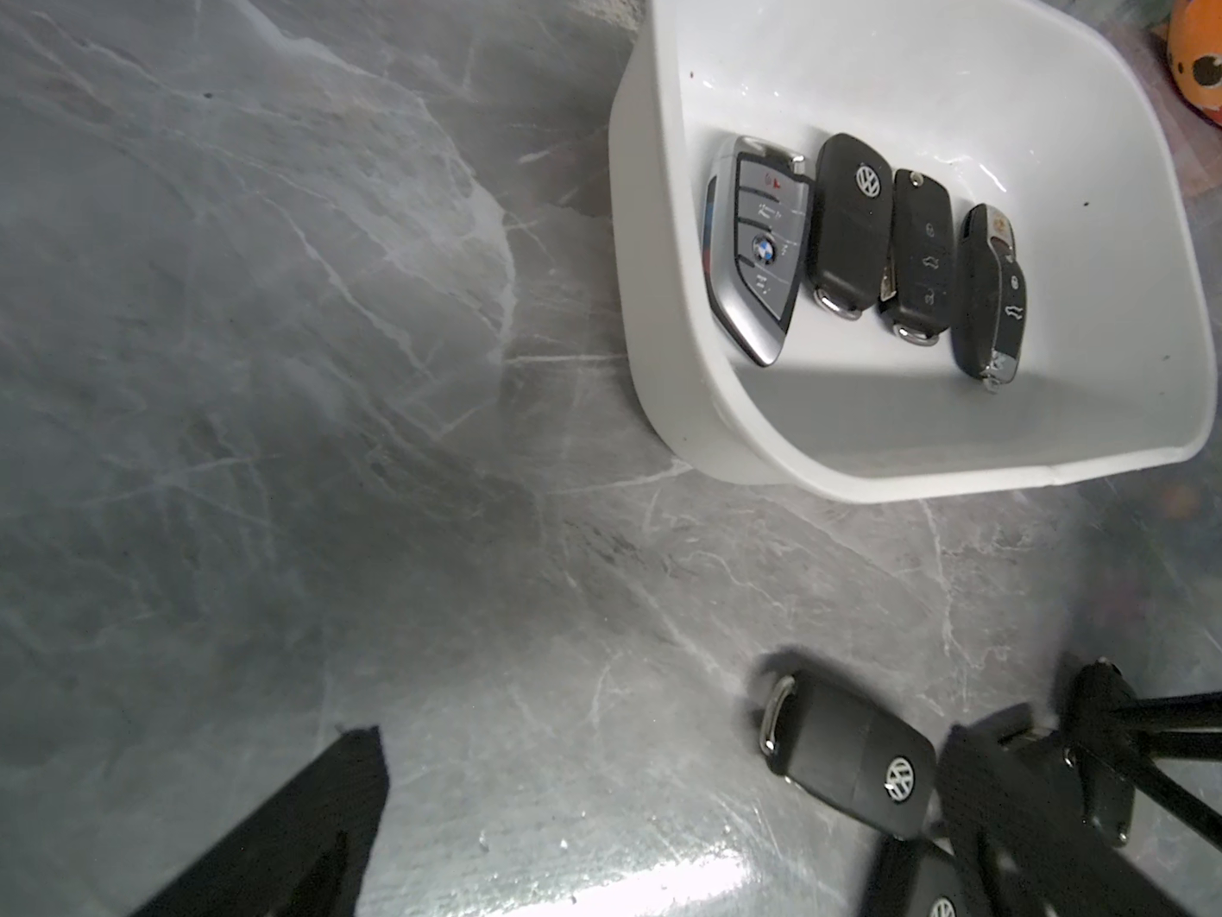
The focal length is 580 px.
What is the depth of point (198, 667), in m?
0.13
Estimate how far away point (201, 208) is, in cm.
14.3
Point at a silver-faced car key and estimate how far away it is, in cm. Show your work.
Position in the image: (755, 223)
Edge pixels: (738, 343), (768, 144)
Size in the image = √((768 − 738)² + (343 − 144)²) = 201 px
Real size ≈ 7.0 cm
Distance = focal length × real size / size in the image = 580 × 7.0 / 201 = 20.2 cm
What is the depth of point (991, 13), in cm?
20.8
